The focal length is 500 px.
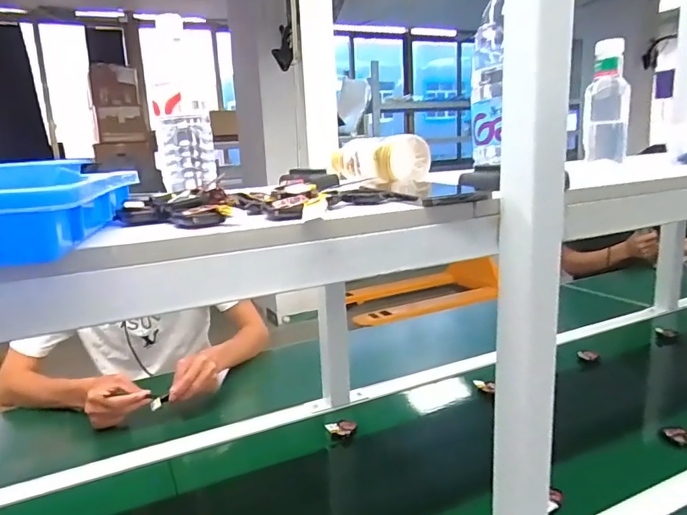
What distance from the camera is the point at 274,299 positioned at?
2.809 meters

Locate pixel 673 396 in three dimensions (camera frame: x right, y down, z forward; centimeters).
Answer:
(73.2, 31.0, 115.6)

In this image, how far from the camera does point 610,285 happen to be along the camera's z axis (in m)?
1.587

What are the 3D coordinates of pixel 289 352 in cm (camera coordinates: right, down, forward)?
(-12.9, 22.4, 117.0)

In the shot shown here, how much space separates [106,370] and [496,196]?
939mm

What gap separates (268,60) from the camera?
8.060 feet

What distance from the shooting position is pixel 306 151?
0.840 meters

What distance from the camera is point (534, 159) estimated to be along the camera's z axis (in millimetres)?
443

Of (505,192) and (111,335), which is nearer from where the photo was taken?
(505,192)

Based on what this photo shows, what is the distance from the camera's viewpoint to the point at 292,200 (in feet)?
1.376

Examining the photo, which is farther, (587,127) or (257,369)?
(257,369)

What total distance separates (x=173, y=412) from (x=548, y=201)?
76.5 cm

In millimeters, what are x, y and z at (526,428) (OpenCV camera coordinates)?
(181, 169, 505)

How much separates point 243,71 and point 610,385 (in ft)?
7.252

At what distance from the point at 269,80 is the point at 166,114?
2.049m

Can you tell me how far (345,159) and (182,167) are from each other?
241 mm

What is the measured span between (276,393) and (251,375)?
7.0 cm

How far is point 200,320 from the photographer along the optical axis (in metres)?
1.184

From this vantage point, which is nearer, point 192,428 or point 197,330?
point 192,428

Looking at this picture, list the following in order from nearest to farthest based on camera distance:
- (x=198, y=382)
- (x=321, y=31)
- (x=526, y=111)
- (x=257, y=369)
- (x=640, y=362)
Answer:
(x=526, y=111) → (x=321, y=31) → (x=198, y=382) → (x=257, y=369) → (x=640, y=362)

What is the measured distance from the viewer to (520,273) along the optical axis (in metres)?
0.472

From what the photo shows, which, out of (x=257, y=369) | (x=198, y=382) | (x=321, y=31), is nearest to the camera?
(x=321, y=31)

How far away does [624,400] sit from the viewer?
134.0cm
